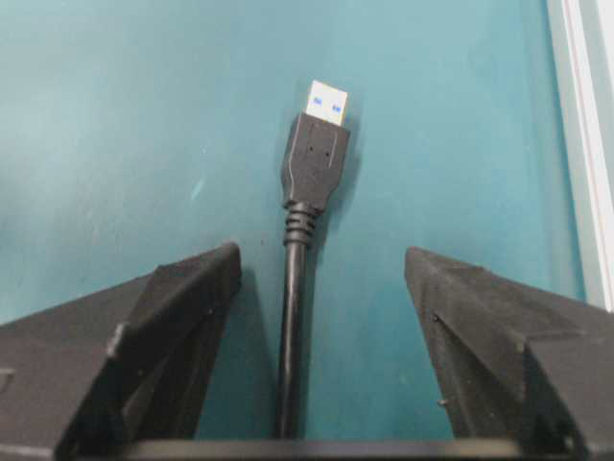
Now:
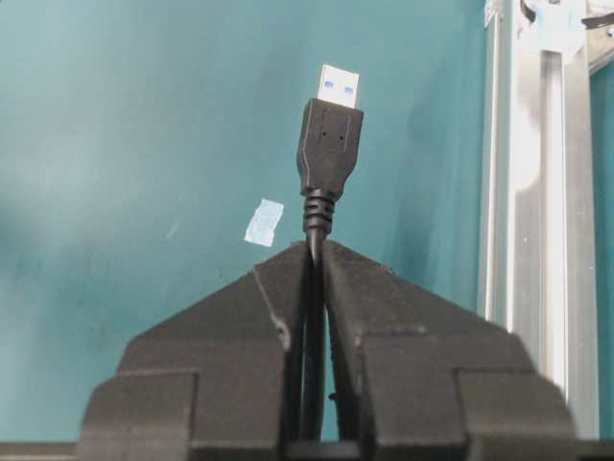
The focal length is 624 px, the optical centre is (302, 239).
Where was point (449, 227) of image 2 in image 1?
[535, 151]
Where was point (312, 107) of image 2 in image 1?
moved
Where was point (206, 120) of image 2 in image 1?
[227, 35]
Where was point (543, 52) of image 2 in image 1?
out of view
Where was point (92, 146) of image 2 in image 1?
[84, 67]
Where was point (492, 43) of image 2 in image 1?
out of view
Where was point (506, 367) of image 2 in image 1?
on the gripper
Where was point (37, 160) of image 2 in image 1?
[12, 85]
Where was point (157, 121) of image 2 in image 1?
[165, 37]
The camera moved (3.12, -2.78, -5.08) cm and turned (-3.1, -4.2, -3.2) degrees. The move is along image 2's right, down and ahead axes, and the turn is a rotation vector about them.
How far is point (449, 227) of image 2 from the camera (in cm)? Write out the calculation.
Same point in image 1: (535, 151)
Lens distortion: small
Corrected for the turn = (535, 151) rotated by (3.1, 4.2, 3.2) degrees = (597, 128)
Parallax in x = 597 - 449 = 148 px
Pixels from centre = 597 - 302 = 295 px
Depth = (focal length × move right - pixels from centre × move ahead) / parallax = (624 × 3.12 - 295 × (-5.08)) / 148 = (1946.88 - (-1498.6)) / 148 = 3445.48 / 148 = 23.3 cm
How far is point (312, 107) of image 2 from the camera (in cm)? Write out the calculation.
Same point in image 1: it moved, so can't triangulate
Depth by eye ≈ 16.4 cm
